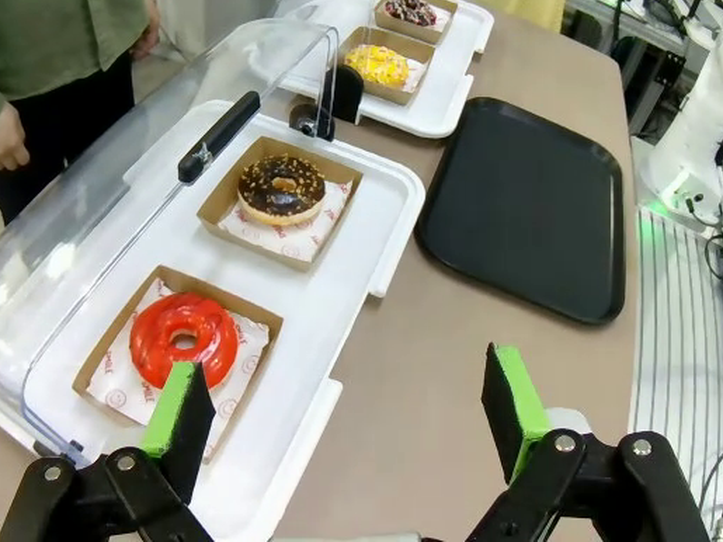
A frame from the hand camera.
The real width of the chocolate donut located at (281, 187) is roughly 9.2 cm.
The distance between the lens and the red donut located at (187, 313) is 41.5 cm.
